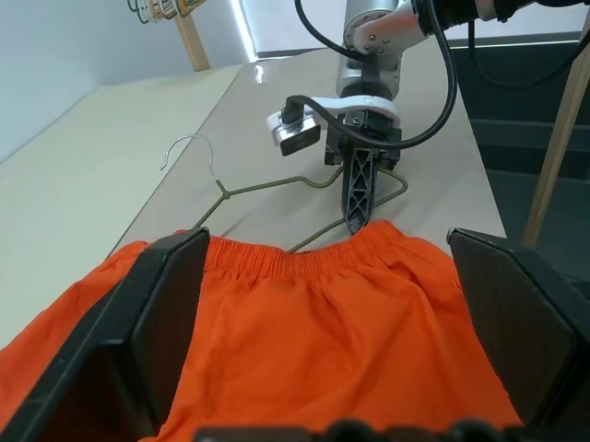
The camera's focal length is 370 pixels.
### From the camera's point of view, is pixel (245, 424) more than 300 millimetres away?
no

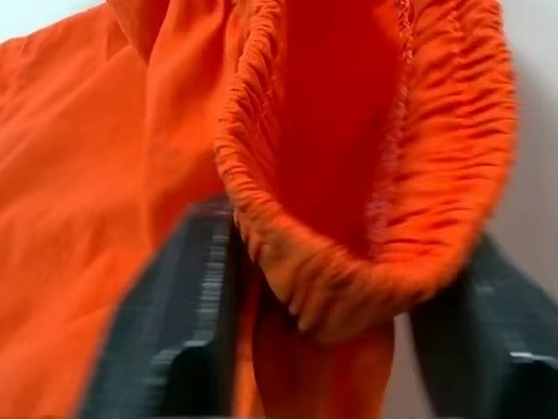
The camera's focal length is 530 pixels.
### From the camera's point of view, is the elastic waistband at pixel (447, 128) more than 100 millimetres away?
no

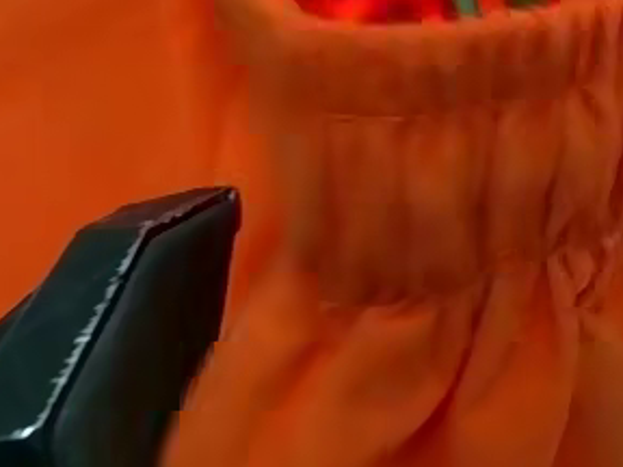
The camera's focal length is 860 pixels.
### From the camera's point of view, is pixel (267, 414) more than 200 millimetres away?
no

